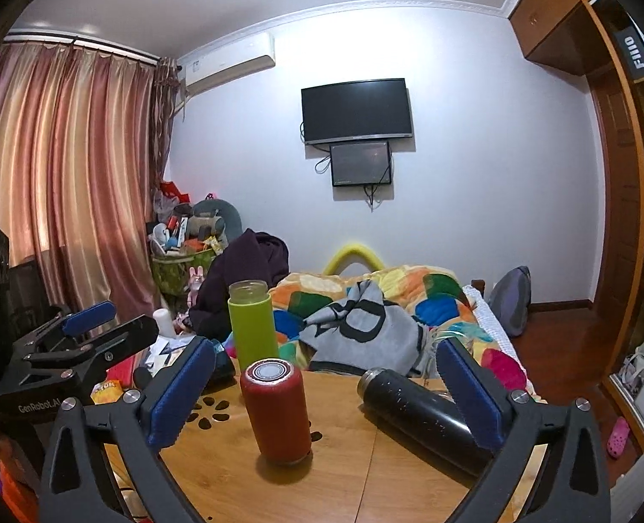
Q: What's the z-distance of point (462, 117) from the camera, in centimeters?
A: 141.7 centimeters
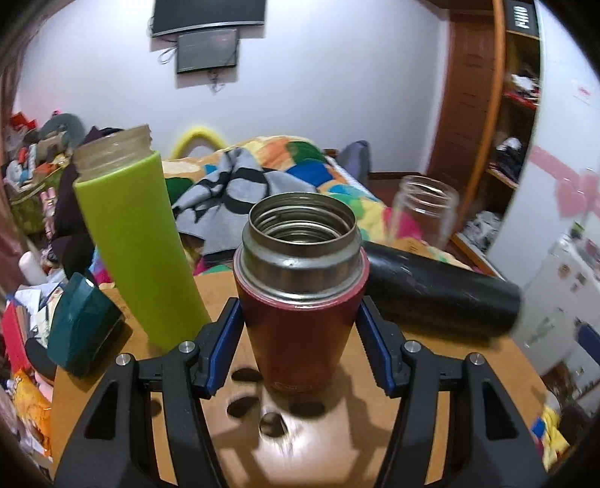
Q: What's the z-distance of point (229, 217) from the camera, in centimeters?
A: 39.5 centimeters
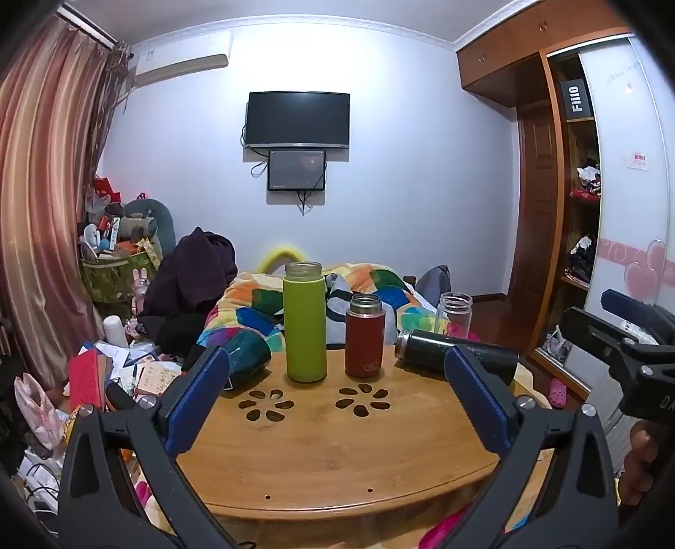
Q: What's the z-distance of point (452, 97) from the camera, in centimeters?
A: 173.7 centimeters
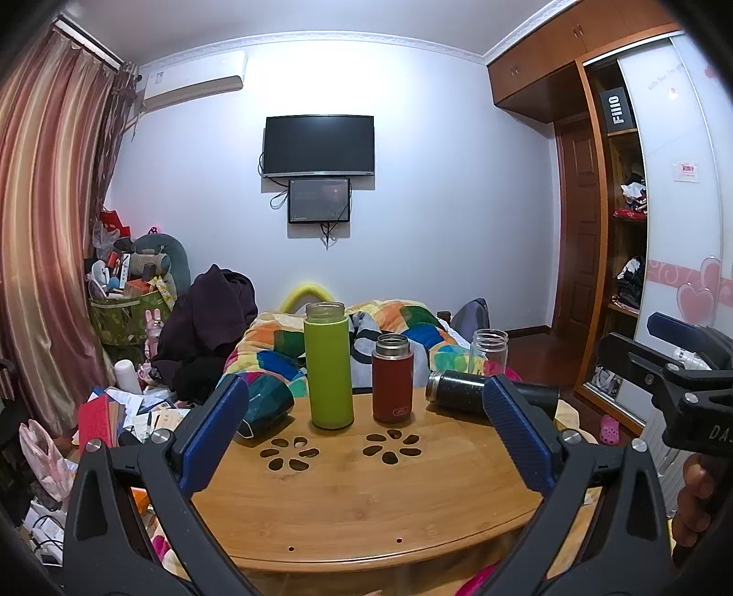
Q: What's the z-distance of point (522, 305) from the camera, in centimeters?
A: 224.4 centimeters
